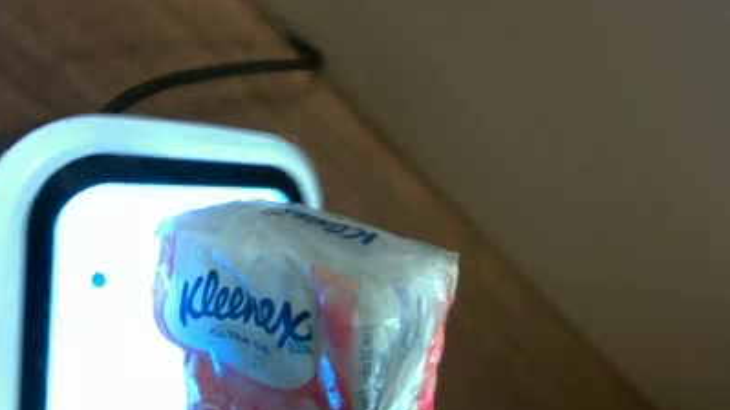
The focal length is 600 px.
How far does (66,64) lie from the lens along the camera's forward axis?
0.681 feet

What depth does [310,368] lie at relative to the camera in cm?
9.8

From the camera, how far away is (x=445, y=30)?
0.835ft

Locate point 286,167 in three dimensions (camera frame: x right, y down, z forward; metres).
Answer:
(-0.021, -0.010, 0.158)

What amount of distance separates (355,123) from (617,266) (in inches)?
7.74

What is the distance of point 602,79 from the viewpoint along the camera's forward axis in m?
0.254

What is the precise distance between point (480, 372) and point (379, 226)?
12.8cm

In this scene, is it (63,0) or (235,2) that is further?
(235,2)

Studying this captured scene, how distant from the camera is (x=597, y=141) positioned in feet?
0.946

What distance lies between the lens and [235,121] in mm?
258

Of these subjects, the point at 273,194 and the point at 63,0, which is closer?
the point at 273,194

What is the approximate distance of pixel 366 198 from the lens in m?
0.314

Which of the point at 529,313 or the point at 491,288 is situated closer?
the point at 491,288

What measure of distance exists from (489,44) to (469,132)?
0.199 ft

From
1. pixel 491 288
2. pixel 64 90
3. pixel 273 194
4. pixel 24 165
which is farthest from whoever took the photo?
pixel 491 288

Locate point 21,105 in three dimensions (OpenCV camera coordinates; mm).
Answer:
(-114, -33, 194)

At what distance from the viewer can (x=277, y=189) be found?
6.21 inches

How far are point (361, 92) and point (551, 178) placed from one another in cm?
11.2

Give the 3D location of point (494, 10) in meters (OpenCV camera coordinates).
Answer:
(0.051, -0.076, 0.238)

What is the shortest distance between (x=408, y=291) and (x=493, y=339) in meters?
0.313

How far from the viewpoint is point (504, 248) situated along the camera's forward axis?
0.399 m

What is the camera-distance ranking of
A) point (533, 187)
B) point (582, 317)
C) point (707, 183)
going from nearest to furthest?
point (707, 183)
point (533, 187)
point (582, 317)

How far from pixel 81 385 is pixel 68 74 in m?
0.125
